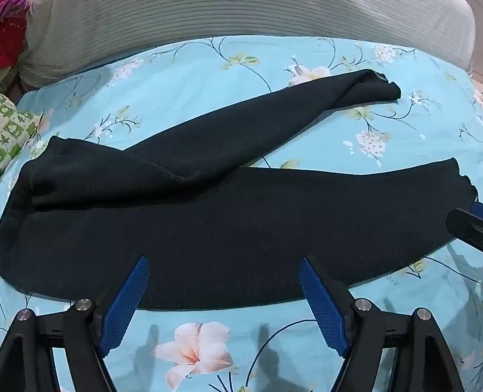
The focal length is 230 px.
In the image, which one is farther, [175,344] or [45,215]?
[45,215]

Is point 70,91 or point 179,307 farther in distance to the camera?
point 70,91

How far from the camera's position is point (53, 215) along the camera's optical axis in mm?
234

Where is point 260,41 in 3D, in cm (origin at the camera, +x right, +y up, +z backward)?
(4.5, 33.0, -42.1)

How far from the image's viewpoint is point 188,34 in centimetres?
43.2

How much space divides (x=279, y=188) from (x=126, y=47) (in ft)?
1.662

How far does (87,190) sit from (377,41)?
2.326 feet

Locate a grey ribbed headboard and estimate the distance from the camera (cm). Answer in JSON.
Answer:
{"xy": [228, 2], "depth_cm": 37.5}

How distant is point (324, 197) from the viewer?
0.242m

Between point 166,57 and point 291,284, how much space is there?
476mm

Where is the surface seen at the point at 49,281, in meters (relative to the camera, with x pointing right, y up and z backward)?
(-0.224, -0.103, -0.192)

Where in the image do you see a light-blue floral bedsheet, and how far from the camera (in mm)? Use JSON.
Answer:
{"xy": [198, 70], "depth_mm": 393}

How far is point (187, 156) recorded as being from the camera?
10.11 inches

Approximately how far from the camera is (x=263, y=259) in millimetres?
207

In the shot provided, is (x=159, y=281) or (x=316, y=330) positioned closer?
(x=316, y=330)

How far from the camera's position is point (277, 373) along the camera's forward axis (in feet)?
0.488

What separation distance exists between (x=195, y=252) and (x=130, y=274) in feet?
0.405

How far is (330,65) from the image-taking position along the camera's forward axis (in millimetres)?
404

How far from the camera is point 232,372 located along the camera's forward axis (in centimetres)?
15.1
